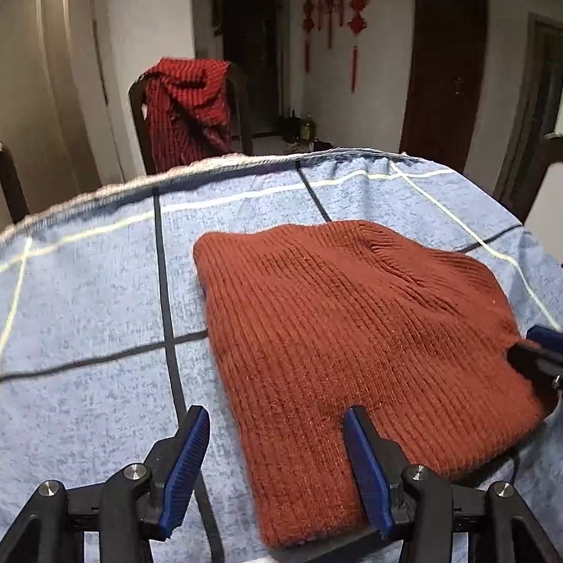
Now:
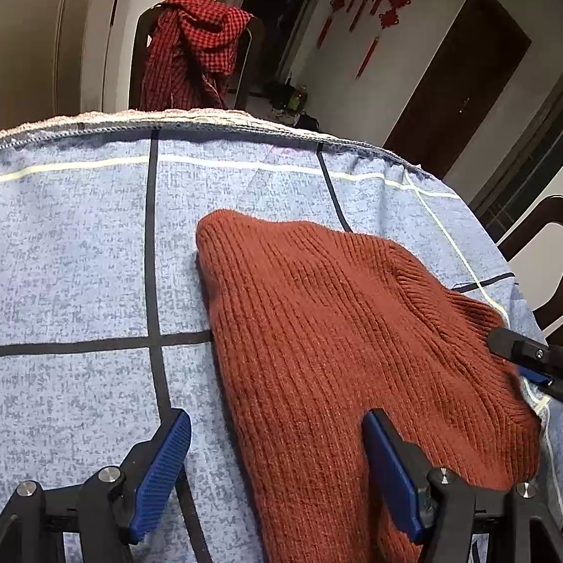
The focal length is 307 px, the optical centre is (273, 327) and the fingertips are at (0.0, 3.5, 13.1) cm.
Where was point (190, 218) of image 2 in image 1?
[192, 250]
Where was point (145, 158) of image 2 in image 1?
[151, 213]
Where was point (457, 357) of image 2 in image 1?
[437, 297]
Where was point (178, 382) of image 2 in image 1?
[187, 368]
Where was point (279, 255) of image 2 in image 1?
[256, 255]
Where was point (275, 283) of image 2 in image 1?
[254, 278]
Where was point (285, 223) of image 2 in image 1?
[264, 231]
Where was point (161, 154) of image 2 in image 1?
[163, 207]
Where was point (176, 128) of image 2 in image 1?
[171, 183]
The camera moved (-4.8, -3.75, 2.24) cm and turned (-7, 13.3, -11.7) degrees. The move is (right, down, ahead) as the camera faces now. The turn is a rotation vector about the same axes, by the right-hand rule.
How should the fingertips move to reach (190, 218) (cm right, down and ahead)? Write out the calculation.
Same point in image 1: (192, 250)
Lens distortion: small
With the camera's turn undone = (192, 250) rotated by (7, -13.3, 11.7) degrees = (129, 174)
Parallax in x = 129 − 190 = -61 px
Pixels from centre = 129 − 273 = -144 px
Depth = (focal length × move right − pixels from centre × move ahead) / parallax = (307 × (-4.8) − (-144) × 2.24) / (-61) = (-1473.6 − (-322.56)) / (-61) = -1151.04 / (-61) = 18.9 cm
Right of the camera ≈ -5.5 cm
Down from the camera ≈ -7.2 cm
Offset = (right, down, depth) − fingertips = (-5.5, -7.2, 18.9) − (0.0, 3.5, 13.1) = (-5.5, -10.7, 5.8) cm
Between the fingers? no
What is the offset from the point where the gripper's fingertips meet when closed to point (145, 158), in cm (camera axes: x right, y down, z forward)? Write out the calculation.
Same point in image 1: (151, 213)
Lens distortion: too large to triangulate
Estimated depth ≈ 19.7 cm
Right of the camera ≈ -9.9 cm
Down from the camera ≈ -13.1 cm
Offset = (right, down, depth) − fingertips = (-9.9, -13.1, 19.7) − (0.0, 3.5, 13.1) = (-9.9, -16.6, 6.6) cm
Between the fingers? no
